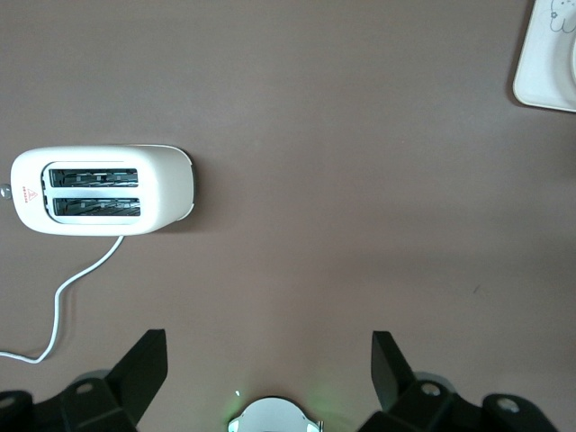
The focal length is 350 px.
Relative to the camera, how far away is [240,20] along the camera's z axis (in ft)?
1.929

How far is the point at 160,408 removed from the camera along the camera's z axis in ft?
2.392

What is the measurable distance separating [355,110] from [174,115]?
322 millimetres

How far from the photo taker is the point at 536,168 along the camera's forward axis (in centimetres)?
61.4

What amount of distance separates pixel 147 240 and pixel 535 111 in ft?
2.418

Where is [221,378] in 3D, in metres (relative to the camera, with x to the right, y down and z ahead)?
(-0.141, 0.325, 0.711)

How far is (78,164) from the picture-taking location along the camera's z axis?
48.6 cm

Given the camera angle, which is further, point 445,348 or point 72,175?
point 445,348

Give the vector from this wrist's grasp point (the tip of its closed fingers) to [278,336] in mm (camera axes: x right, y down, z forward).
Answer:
(-14, 168, 525)

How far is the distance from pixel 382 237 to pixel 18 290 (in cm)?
72.3

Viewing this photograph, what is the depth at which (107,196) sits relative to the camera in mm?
499

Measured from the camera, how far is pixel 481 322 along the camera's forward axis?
0.670 metres

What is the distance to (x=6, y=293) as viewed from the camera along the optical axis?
693mm

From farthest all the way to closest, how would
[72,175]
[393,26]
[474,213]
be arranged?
1. [474,213]
2. [393,26]
3. [72,175]

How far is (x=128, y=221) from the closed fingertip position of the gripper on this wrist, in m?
0.412

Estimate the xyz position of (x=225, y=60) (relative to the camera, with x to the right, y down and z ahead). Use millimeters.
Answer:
(-113, -275, 601)

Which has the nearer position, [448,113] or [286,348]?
[448,113]

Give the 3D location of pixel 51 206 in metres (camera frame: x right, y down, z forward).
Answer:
(-0.343, -0.019, 0.496)

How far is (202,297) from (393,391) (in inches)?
23.91

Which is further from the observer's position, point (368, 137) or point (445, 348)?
point (445, 348)

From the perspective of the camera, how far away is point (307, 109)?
610 millimetres

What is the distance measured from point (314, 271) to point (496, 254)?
34.0 cm

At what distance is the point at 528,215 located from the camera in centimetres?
62.9

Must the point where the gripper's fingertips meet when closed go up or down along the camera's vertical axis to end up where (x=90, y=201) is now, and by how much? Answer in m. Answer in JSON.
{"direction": "up", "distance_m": 0.090}

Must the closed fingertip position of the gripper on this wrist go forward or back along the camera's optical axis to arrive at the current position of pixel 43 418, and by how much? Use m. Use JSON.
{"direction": "back", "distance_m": 0.064}

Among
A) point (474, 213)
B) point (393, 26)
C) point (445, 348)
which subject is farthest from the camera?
point (445, 348)

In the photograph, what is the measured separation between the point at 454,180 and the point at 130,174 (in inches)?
21.14
